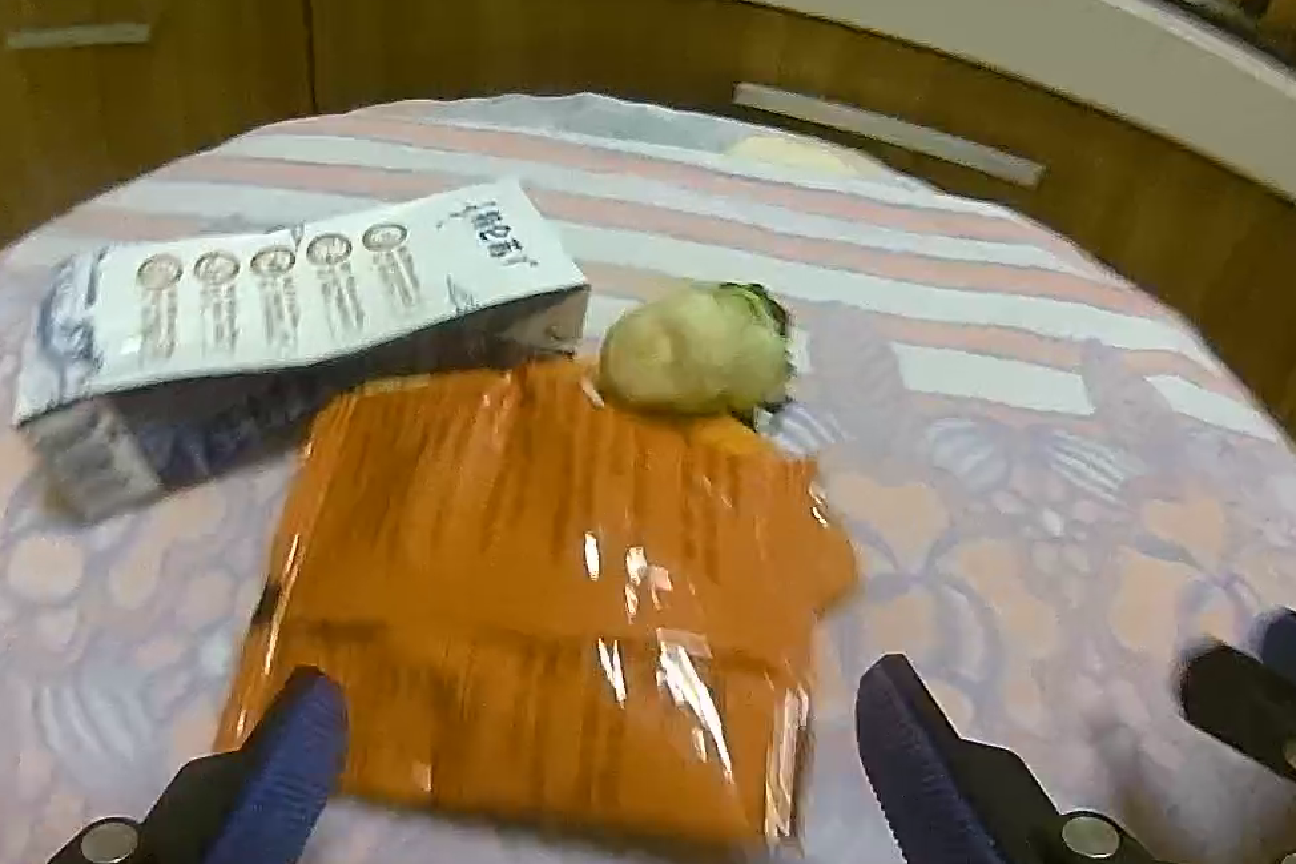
Operator: Where in the image do you see the orange wrapper, and how far from the camera (in m)? Return JSON.
Robot: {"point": [552, 621], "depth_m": 0.13}
